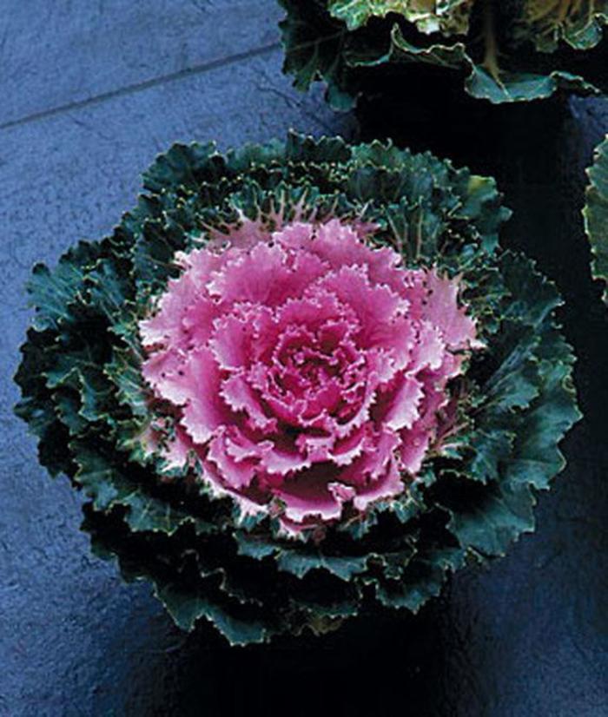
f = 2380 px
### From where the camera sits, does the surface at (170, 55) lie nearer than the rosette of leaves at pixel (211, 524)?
No.

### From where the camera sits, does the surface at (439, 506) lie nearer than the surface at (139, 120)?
Yes.

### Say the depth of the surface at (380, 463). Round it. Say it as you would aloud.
One hundred twenty-two centimetres.

